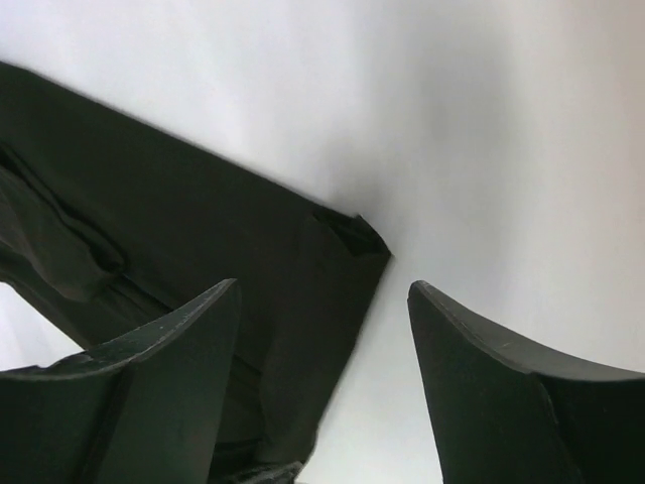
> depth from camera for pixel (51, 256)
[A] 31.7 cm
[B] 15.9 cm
A
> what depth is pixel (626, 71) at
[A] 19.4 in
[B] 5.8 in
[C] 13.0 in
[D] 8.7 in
B
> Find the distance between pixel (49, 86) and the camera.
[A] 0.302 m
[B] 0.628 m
A
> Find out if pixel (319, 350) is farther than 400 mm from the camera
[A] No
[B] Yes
A
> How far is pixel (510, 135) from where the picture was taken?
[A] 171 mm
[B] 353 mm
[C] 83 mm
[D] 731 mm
A
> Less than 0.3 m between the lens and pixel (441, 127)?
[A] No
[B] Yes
B
